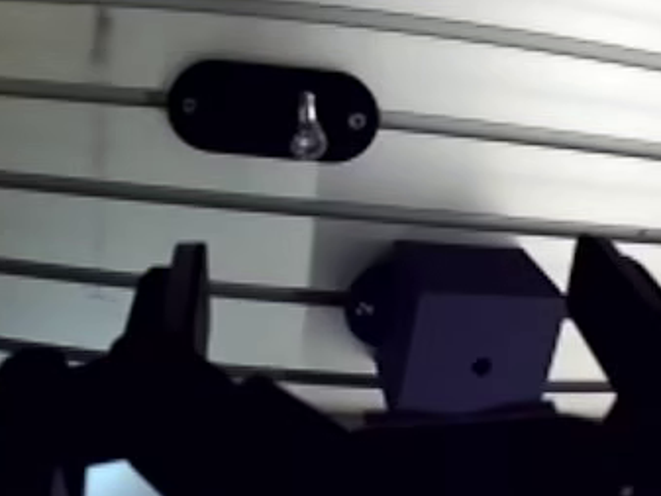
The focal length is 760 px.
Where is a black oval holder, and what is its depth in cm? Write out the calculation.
Location: (218, 108)
Opposite edges: (165, 100), (381, 120)
Size in the image = √((381 − 165)² + (120 − 100)²) = 217 px
Actual size ≈ 10.7 cm
Distance = focal length × actual size ÷ size in the image = 760 × 10.7 ÷ 217 = 37.5 cm
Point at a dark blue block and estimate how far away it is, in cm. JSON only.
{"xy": [463, 338], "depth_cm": 33.2}
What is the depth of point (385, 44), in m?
0.369
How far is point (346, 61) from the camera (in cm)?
37.1
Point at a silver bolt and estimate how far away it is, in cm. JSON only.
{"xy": [305, 124], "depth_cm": 35.1}
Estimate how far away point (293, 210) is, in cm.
39.5
